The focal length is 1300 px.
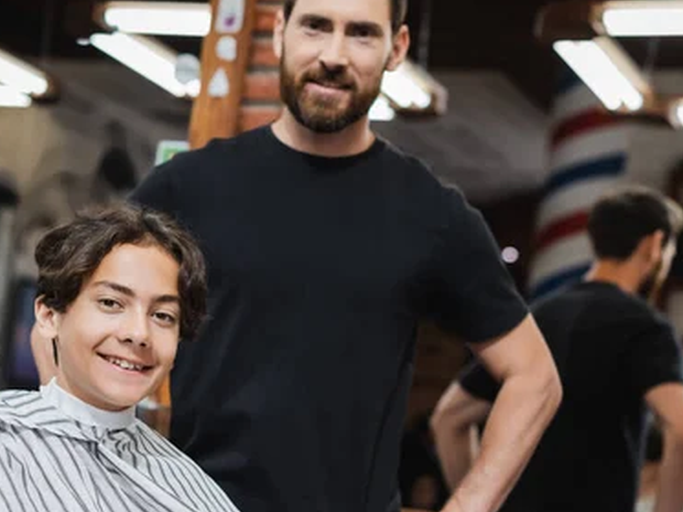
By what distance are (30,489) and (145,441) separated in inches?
9.9

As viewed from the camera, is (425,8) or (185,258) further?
(425,8)

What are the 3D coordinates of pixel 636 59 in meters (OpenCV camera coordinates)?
(1.66, -1.11, 7.44)

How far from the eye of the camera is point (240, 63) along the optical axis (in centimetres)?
337

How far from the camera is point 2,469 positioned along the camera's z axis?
186cm

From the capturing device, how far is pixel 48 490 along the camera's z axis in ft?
6.16

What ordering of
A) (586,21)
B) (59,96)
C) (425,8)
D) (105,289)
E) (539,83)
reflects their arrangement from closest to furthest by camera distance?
(105,289) → (586,21) → (59,96) → (425,8) → (539,83)

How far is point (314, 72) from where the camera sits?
6.86 feet

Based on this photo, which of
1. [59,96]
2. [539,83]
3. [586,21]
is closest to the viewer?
[586,21]

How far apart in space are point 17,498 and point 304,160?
28.3 inches

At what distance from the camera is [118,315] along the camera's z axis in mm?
1973

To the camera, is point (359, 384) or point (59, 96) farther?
point (59, 96)

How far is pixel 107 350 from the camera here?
1.95 meters

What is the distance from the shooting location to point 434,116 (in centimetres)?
547

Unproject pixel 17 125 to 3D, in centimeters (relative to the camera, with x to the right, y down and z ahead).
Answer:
(-161, -65, 646)

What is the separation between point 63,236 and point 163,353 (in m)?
0.25

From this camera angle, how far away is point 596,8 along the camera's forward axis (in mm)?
4151

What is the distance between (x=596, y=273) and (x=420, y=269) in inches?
53.5

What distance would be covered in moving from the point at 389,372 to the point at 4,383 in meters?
4.18

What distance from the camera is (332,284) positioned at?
81.1 inches

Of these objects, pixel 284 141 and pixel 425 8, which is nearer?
pixel 284 141

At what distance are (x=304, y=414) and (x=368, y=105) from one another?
0.51 meters

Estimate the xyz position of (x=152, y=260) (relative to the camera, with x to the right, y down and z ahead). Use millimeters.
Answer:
(-292, 7, 2009)
